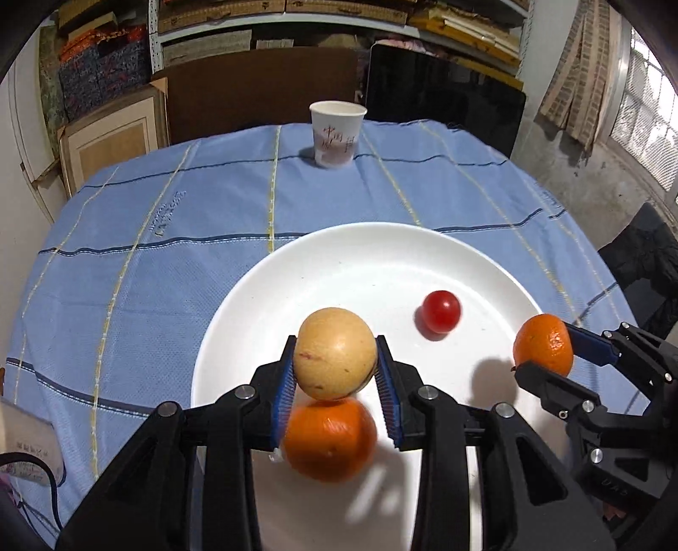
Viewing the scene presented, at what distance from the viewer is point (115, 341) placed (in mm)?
155

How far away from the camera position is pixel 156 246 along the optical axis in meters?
0.22

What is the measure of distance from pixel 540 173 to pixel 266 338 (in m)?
1.74

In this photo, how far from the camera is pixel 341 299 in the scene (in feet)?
0.62

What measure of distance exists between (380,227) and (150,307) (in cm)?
20.5

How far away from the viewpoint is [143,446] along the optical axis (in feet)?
0.15

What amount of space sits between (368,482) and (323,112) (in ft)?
1.15

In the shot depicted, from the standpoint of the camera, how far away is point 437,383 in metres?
0.16

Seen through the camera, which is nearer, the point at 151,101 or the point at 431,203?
the point at 431,203

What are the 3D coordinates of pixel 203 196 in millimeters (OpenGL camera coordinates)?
(-161, 102, -278)

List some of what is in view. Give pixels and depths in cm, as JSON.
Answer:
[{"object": "blurred orange", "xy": [329, 441], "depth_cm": 9.7}, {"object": "round white plate", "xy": [237, 297], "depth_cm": 15.3}]

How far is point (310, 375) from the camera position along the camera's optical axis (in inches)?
3.65

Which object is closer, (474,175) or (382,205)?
(382,205)

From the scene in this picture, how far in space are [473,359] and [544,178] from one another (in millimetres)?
1618

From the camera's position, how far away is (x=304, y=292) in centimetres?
18.2

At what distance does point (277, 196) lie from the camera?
28.3 centimetres

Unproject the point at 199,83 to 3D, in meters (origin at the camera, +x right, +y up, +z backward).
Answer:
(-0.559, 0.809, -0.739)

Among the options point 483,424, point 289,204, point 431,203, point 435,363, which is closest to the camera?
point 483,424
